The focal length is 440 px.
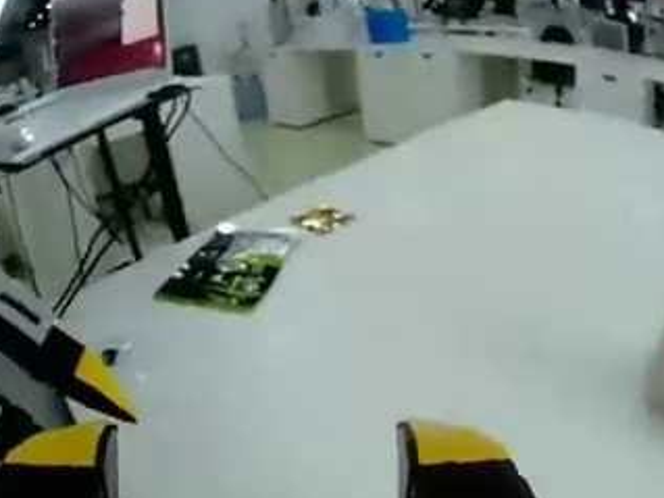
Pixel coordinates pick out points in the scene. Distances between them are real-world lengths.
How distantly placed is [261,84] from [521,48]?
2530 millimetres

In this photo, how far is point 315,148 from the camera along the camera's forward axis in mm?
3245

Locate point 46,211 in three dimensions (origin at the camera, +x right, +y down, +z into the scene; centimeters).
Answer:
(-109.8, -14.2, 145.1)

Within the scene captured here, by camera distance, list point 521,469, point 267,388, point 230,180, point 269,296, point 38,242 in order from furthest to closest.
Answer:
point 230,180 → point 38,242 → point 269,296 → point 267,388 → point 521,469

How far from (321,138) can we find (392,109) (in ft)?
2.427

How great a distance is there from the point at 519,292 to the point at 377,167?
0.372m

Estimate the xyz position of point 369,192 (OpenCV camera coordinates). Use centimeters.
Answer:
(5.3, -7.7, 60.8)

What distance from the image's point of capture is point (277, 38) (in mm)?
3768

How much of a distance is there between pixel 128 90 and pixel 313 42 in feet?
10.681

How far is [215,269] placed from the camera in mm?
455

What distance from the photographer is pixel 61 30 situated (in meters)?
0.601

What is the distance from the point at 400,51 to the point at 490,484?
9.674ft

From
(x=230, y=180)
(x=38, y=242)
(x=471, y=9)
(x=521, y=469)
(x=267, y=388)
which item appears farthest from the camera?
(x=471, y=9)

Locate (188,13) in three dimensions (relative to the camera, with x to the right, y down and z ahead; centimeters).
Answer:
(-143.2, -249.2, 399.2)

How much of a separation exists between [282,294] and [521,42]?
3.304 m

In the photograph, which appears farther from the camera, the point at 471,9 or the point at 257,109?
the point at 471,9

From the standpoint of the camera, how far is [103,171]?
5.236 feet

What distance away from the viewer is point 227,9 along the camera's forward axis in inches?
162.50

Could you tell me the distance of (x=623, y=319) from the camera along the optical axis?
32.5 centimetres

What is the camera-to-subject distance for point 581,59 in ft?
6.755

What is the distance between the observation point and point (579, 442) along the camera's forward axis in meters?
0.234

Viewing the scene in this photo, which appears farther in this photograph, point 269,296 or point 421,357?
point 269,296
